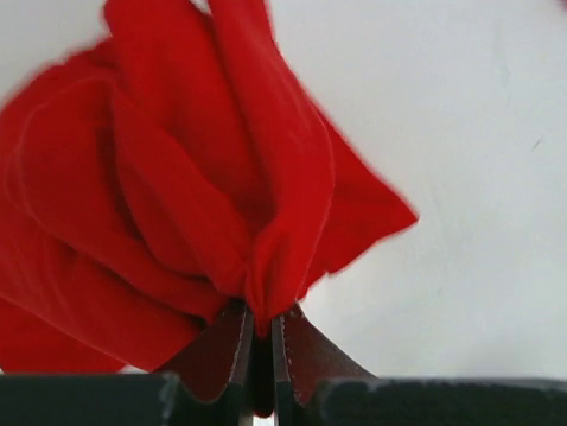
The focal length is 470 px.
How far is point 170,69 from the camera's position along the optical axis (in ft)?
0.534

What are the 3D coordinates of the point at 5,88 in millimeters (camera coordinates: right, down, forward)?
(-187, -83, 308)

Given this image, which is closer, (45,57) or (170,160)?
(170,160)

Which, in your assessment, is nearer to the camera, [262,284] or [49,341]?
[262,284]

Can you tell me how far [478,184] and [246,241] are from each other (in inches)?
12.18

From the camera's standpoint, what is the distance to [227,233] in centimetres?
13.8

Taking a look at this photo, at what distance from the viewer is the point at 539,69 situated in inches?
16.35

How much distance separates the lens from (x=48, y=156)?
0.173 meters

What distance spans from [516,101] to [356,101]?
0.148 metres

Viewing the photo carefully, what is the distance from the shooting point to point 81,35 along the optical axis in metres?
0.323

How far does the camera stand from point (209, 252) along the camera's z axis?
13.6 centimetres

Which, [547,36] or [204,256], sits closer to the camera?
[204,256]

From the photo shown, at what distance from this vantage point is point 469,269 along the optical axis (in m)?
0.385

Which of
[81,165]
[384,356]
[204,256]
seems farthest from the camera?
[384,356]

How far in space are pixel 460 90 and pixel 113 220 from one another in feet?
1.069

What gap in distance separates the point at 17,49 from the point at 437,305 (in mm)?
361

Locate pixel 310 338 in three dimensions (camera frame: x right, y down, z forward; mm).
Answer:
(5, 26, 95)

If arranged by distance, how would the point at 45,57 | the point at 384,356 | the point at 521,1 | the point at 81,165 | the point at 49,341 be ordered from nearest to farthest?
the point at 81,165, the point at 49,341, the point at 45,57, the point at 384,356, the point at 521,1

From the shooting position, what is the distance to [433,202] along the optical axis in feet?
1.248

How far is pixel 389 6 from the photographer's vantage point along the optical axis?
383 millimetres

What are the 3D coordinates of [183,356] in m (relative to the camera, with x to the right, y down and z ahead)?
(-0.019, 0.027, 0.084)

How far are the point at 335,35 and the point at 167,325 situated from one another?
284mm

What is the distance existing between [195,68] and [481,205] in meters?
0.303
